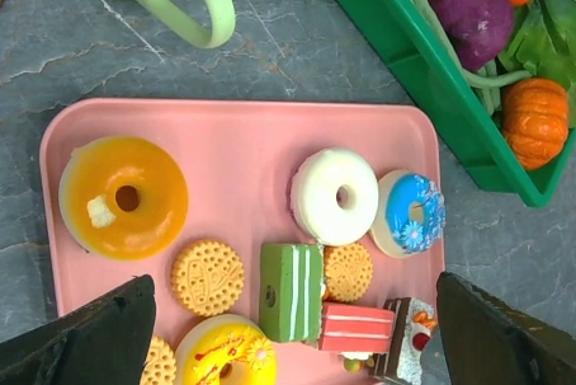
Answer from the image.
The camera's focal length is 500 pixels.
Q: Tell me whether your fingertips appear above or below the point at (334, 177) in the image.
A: Below.
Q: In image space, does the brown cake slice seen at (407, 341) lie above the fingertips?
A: No.
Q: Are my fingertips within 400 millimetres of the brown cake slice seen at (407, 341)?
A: Yes.
